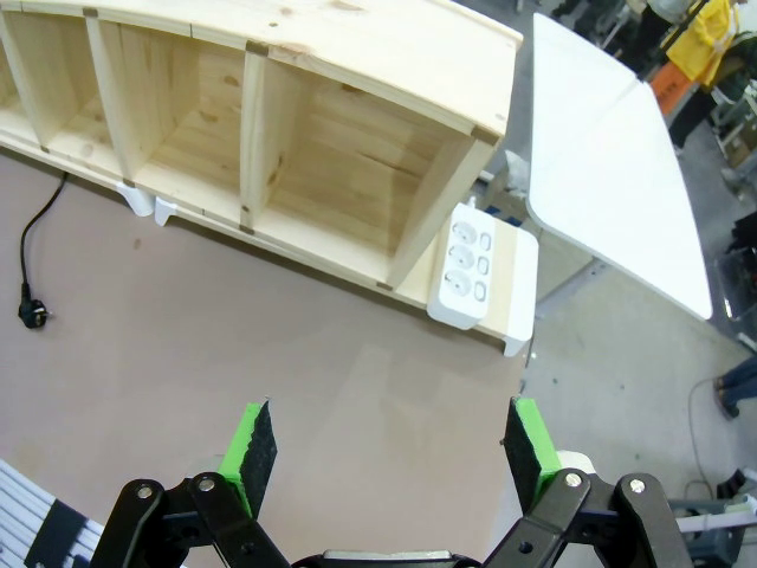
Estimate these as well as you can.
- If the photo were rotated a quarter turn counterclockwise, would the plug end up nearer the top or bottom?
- bottom
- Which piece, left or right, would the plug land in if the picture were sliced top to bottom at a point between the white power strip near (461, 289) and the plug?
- left
